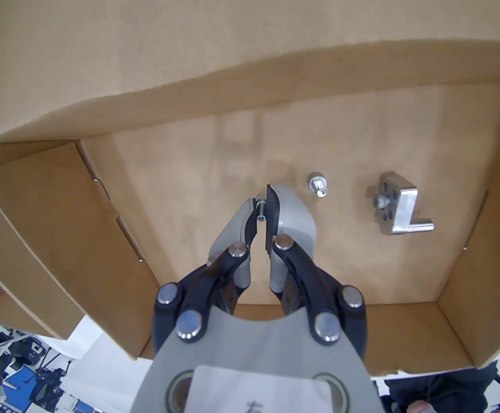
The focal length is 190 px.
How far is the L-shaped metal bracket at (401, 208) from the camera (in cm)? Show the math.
Actual size ≈ 4.1 cm
Edges: (392, 172), (408, 233)
Apparent size = √((408 − 392)² + (233 − 172)²) = 63 px
Depth = focal length × actual size / apparent size = 190 × 4.1 / 63 = 12.4 cm
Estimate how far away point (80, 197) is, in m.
0.132
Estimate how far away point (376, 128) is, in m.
0.115
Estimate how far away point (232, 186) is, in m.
0.143
